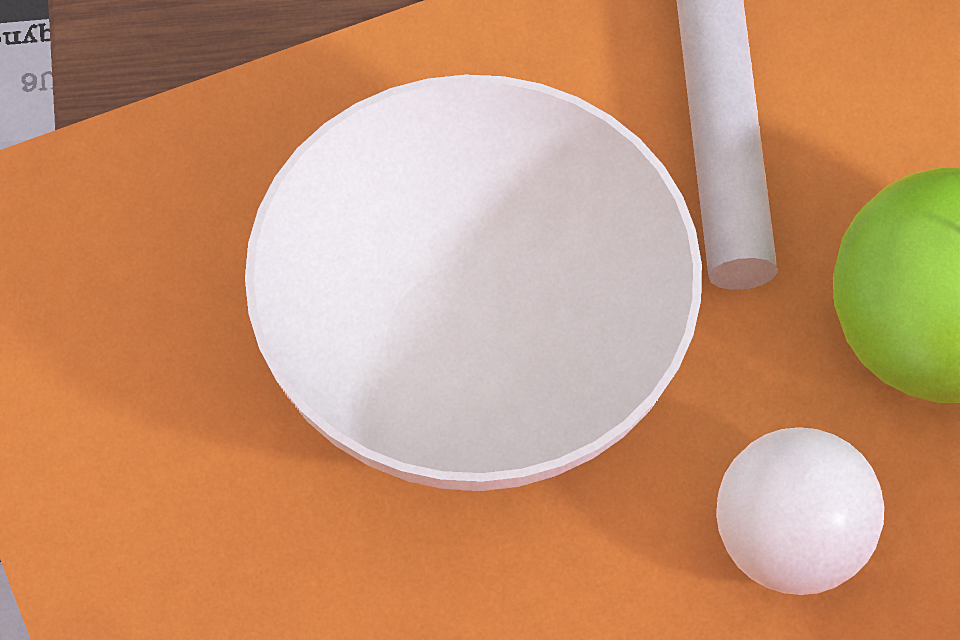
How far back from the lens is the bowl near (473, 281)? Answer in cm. 114.0 cm
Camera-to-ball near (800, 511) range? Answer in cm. 104.6 cm
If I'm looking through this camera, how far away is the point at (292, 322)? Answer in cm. 110.6 cm
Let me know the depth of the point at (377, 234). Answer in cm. 113.7 cm
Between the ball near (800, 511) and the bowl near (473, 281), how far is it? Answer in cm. 16.3 cm
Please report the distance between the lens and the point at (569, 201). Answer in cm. 113.4 cm
